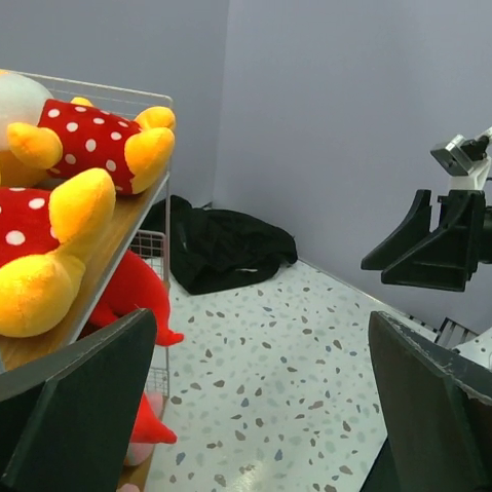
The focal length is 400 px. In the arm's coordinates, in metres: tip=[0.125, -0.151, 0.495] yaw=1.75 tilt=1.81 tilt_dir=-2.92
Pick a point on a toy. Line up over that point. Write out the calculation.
Toy: at (42, 136)
Where the gripper would land: below the image
Offset right in the image ≈ -0.155 m
Offset up in the image ≈ 0.159 m
Image right, in the arm's axes = (cos(yaw), sin(yaw)) = (cos(1.75), sin(1.75)) = (-0.178, 0.984)
Image up, in the arm's axes = (-sin(yaw), cos(yaw)) = (-0.984, -0.178)
Move = offset right * image right + offset up * image up = -0.155 * (-0.178, 0.984) + 0.159 * (-0.984, -0.178) = (-0.129, -0.181) m
New position = tip + move = (0.125, -0.151) + (-0.129, -0.181) = (-0.004, -0.332) m
Distance to move = sqrt((-0.129)^2 + (-0.181)^2) = 0.222 m
Lined up already (within 0.02 m)? 0.222 >= 0.02, so no
